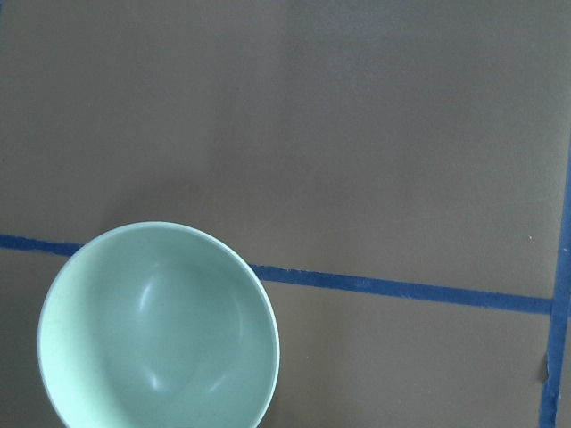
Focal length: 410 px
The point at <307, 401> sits 27 centimetres from the camera.
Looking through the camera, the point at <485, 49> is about 26 centimetres away.
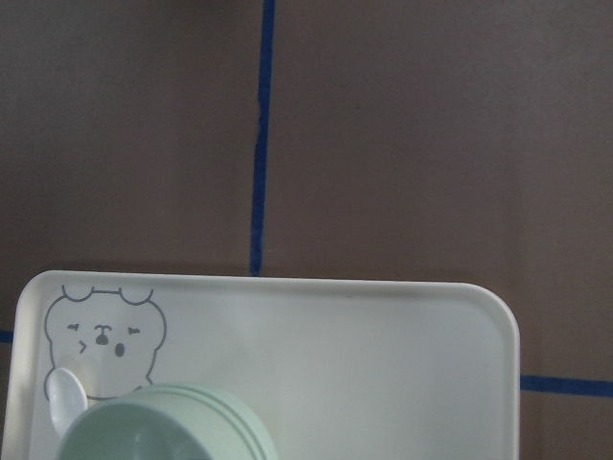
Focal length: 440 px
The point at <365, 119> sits 32 centimetres from the camera.
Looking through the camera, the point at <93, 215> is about 37 centimetres away.
